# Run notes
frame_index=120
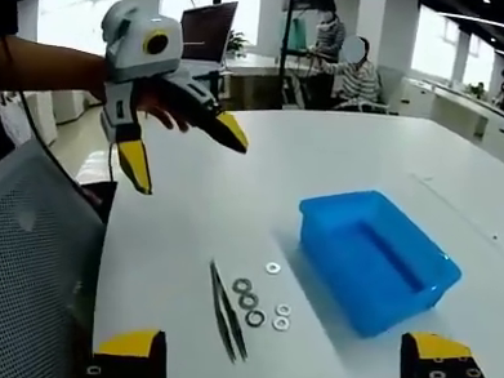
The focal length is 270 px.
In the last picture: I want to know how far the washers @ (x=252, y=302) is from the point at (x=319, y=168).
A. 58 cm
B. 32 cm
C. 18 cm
B.
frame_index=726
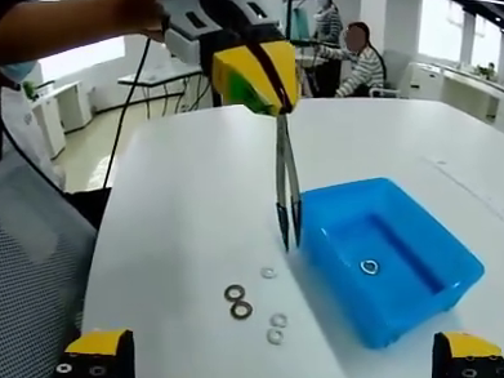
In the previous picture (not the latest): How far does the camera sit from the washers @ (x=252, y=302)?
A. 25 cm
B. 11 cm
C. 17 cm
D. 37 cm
A.
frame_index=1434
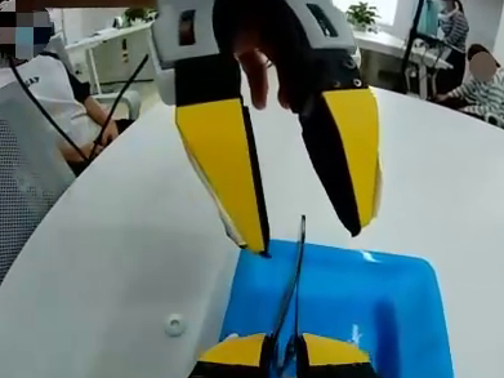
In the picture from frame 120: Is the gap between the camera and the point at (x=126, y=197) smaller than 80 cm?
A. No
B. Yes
B.
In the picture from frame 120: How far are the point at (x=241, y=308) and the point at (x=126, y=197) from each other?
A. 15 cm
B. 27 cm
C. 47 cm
B.
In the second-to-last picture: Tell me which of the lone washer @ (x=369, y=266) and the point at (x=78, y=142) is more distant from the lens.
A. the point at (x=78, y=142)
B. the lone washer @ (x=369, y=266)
A.
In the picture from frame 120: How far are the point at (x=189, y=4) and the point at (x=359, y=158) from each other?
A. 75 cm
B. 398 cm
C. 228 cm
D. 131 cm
B.
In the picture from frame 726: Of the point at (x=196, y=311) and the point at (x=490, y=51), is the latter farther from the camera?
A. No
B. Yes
B.
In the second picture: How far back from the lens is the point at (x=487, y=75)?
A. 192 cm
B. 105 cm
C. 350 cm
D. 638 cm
C.
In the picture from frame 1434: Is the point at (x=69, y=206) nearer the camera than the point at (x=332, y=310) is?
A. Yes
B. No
B.
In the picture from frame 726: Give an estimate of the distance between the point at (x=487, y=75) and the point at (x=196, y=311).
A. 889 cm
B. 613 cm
B.
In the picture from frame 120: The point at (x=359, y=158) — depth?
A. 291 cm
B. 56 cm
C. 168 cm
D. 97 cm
B.
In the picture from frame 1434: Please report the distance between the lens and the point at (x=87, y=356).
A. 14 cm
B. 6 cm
A.
